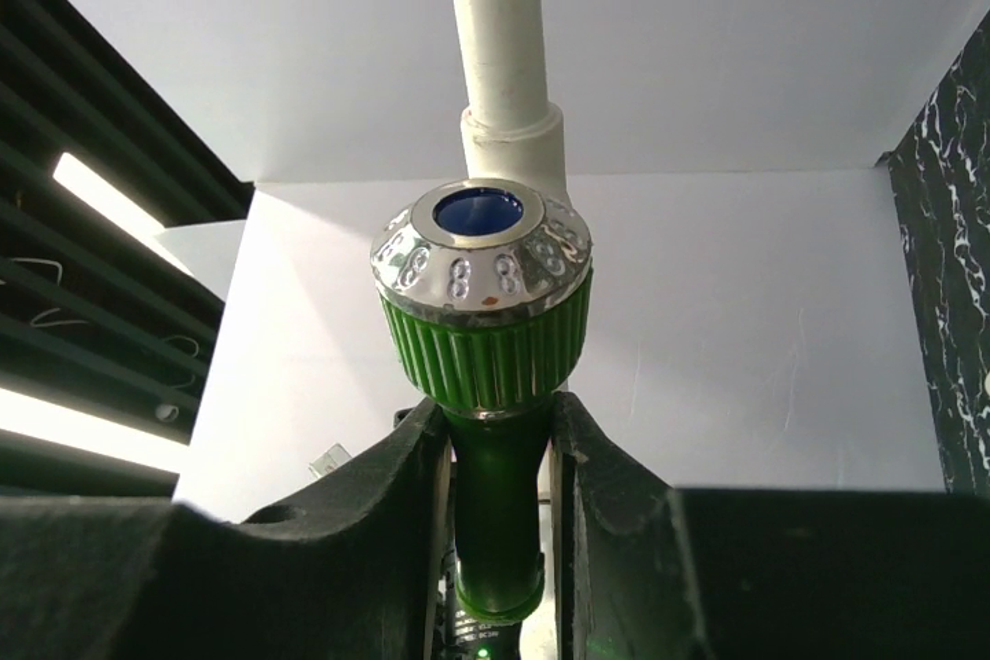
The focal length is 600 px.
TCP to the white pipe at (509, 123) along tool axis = 0.085 m.
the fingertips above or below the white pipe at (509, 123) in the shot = Below.
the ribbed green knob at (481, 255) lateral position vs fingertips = 0.001 m to the left.
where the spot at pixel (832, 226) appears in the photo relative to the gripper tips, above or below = Above.
